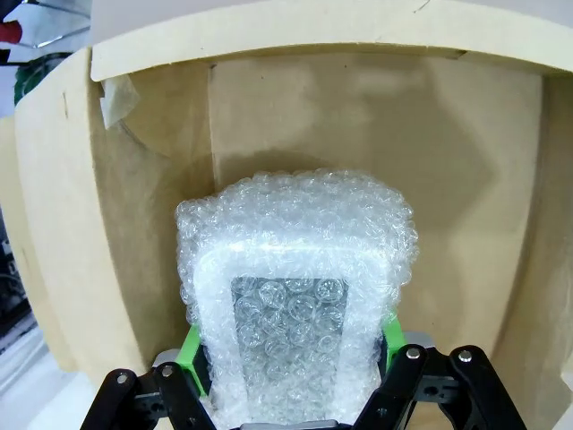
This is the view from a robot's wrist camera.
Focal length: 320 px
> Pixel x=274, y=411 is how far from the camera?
About 12.6 cm from the camera.
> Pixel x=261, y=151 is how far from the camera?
About 16.6 cm from the camera.
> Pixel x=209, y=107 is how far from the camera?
About 16.1 cm from the camera.
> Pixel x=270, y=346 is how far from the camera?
About 11.2 cm from the camera.
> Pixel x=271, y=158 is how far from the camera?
About 16.6 cm from the camera.
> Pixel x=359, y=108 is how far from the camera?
About 14.9 cm from the camera.
